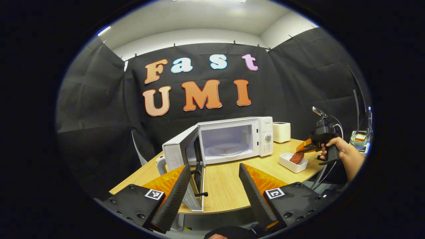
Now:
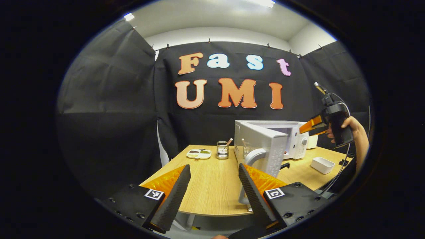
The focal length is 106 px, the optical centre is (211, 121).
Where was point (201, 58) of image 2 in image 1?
[165, 65]
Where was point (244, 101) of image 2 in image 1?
[208, 102]
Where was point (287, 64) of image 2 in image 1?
[253, 59]
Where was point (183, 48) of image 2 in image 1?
[149, 56]
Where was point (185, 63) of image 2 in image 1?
[151, 72]
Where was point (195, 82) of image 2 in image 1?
[160, 89]
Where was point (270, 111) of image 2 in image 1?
[238, 108]
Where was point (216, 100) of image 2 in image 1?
[181, 104]
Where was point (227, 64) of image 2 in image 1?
[190, 67]
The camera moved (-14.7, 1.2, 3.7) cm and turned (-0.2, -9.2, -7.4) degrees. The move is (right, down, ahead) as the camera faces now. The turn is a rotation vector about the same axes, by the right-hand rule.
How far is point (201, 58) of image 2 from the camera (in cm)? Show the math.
Match in image 1: (165, 65)
Lens distortion: too large to triangulate
Depth ~ 95.1 cm
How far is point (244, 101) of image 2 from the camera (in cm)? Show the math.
Match in image 1: (208, 102)
Lens distortion: too large to triangulate
Depth ~ 94.2 cm
